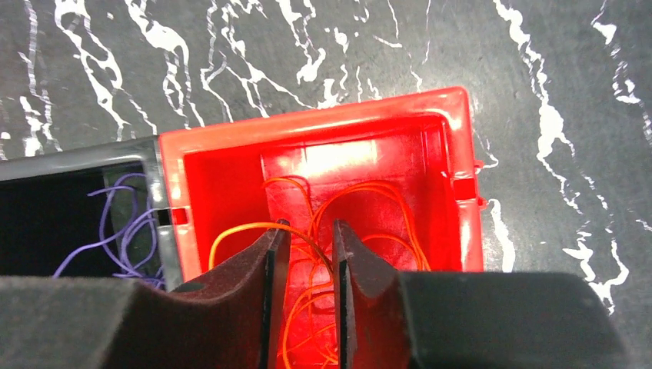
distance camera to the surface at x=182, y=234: 13.9 cm.
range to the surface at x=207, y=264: 14.4 cm.
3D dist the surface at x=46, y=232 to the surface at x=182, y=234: 11.9 cm.
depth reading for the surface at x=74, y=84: 23.7 cm.
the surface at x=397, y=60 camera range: 18.9 cm.
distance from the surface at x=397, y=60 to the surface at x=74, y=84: 22.7 cm.
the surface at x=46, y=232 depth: 19.5 cm.
